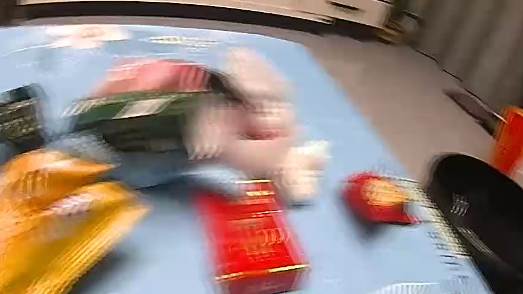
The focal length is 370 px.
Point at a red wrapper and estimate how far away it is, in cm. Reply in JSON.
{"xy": [376, 200], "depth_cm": 30.0}
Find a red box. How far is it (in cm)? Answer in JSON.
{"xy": [252, 241], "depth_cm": 24.3}
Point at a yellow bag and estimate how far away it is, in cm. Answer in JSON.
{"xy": [34, 229], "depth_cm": 16.4}
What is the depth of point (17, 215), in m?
0.165
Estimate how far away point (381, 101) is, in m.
1.611
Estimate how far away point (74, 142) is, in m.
0.239
